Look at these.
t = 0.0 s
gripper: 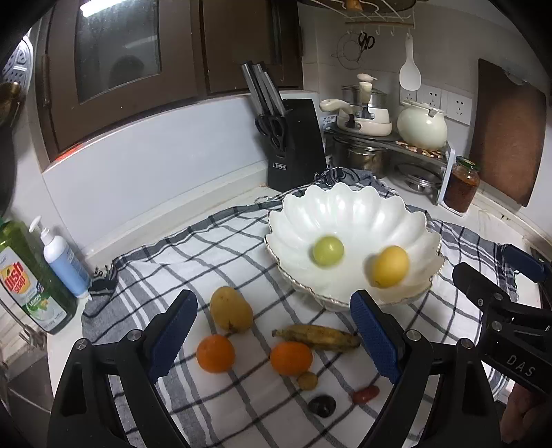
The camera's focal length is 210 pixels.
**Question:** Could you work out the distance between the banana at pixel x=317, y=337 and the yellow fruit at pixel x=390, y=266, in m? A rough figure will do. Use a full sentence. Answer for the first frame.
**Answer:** The segment joining the banana at pixel x=317, y=337 and the yellow fruit at pixel x=390, y=266 has a length of 0.14 meters.

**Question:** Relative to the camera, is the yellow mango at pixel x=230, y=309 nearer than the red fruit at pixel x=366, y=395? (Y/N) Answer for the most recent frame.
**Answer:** N

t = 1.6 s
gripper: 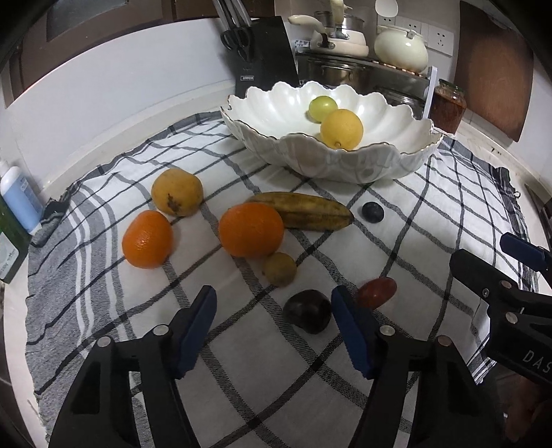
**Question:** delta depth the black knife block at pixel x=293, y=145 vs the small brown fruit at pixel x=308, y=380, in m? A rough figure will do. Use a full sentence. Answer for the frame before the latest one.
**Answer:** Along the optical axis, the black knife block at pixel x=293, y=145 is offset behind the small brown fruit at pixel x=308, y=380 by 0.27 meters.

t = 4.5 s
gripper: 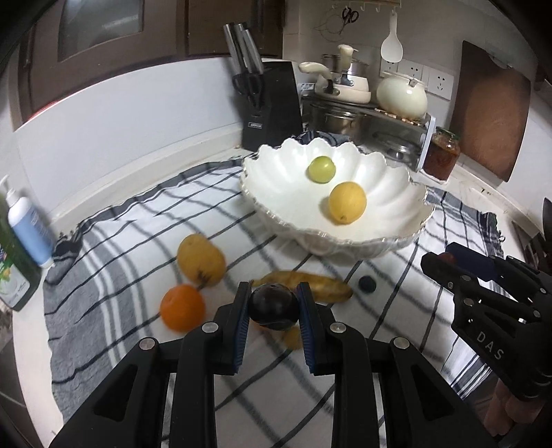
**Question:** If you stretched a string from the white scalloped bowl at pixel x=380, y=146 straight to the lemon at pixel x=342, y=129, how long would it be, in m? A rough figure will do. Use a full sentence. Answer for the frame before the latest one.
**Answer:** The lemon at pixel x=342, y=129 lies at a distance from the white scalloped bowl at pixel x=380, y=146 of about 0.10 meters.

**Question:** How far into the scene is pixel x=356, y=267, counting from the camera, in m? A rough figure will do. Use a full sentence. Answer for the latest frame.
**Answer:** The distance from the camera to pixel x=356, y=267 comes out to 0.25 meters.

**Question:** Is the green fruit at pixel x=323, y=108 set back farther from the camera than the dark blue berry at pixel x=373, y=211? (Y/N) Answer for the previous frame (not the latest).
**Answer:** Y

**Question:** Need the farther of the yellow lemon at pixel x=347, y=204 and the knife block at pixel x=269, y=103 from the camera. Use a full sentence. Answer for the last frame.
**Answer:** When the yellow lemon at pixel x=347, y=204 and the knife block at pixel x=269, y=103 are compared by camera distance, the farther is the knife block.

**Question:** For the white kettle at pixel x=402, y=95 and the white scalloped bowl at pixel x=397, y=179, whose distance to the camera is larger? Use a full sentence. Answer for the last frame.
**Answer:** Of the two, the white kettle at pixel x=402, y=95 and the white scalloped bowl at pixel x=397, y=179, the farther is the white kettle.

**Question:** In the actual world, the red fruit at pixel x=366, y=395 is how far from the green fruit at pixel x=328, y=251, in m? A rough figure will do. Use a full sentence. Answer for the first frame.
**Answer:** Measured in 3D, the distance from the red fruit at pixel x=366, y=395 to the green fruit at pixel x=328, y=251 is 0.21 meters.

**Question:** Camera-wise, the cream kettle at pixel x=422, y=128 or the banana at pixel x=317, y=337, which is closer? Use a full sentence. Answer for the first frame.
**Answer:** Measured from the camera, the closer of the cream kettle at pixel x=422, y=128 and the banana at pixel x=317, y=337 is the banana.

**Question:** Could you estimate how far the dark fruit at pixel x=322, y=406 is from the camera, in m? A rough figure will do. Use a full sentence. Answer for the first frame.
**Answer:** The depth at the dark fruit at pixel x=322, y=406 is 0.16 meters.

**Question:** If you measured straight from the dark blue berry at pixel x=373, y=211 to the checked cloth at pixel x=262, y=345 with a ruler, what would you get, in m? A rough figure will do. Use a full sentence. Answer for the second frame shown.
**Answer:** Taking depth into account, the dark blue berry at pixel x=373, y=211 and the checked cloth at pixel x=262, y=345 are 0.14 meters apart.

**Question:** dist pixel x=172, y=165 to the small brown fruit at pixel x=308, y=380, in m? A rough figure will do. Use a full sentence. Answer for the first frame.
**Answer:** From pixel x=172, y=165 to the small brown fruit at pixel x=308, y=380 it is 0.45 meters.

